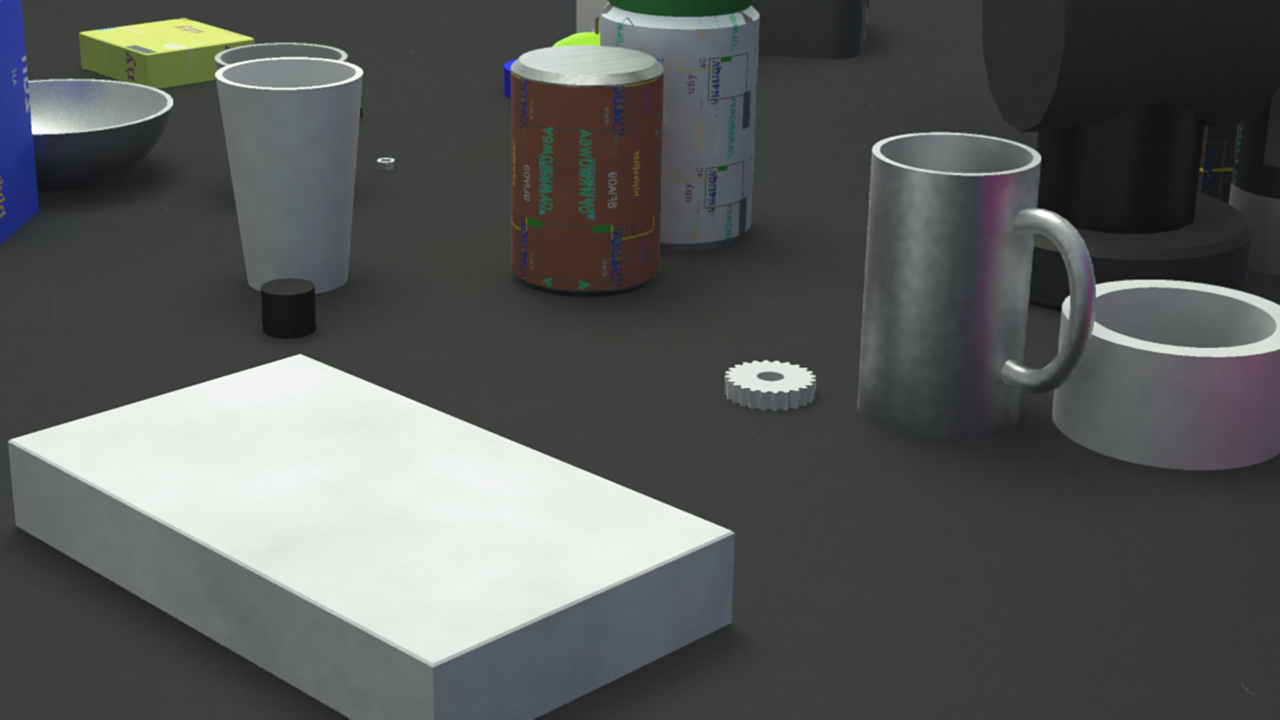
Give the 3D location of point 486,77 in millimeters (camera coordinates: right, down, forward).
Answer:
(-107, -198, 1466)

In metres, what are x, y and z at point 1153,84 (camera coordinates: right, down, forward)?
(0.240, -0.129, 0.980)

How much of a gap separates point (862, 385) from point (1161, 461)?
0.13 meters

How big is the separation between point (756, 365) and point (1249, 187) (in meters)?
0.32

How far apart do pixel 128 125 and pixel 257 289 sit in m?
0.19

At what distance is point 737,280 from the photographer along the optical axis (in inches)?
41.28

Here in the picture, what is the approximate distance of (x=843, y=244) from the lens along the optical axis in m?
1.11

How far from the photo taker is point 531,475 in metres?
0.73

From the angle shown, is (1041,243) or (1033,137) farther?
(1033,137)

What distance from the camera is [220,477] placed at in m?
0.72

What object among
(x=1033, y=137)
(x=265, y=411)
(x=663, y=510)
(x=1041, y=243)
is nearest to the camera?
(x=663, y=510)

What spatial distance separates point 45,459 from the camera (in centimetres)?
73.5

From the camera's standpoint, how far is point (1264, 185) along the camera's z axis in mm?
1062

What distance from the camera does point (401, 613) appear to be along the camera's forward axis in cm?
63.0

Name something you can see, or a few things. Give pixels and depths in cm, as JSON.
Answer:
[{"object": "cap", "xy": [288, 308], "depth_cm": 95.1}]

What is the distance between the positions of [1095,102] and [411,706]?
516 mm

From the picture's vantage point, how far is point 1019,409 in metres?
0.89

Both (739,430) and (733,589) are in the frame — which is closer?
(733,589)
